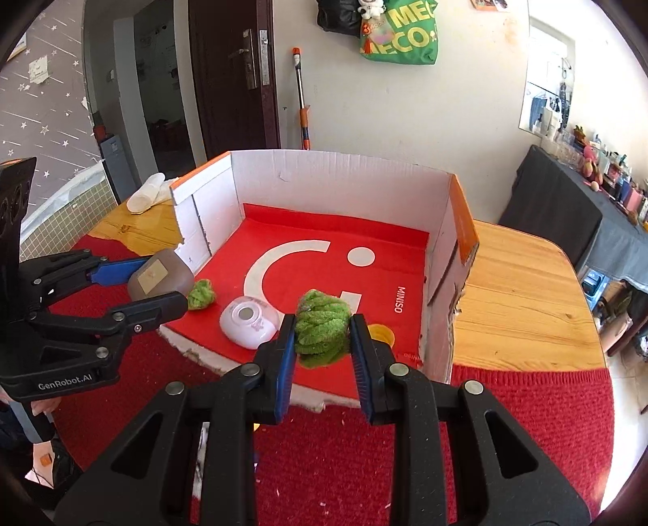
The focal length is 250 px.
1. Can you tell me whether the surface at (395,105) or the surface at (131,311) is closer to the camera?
the surface at (131,311)
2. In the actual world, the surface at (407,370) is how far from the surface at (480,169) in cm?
around 134 cm
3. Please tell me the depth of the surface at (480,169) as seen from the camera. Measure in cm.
around 105 cm
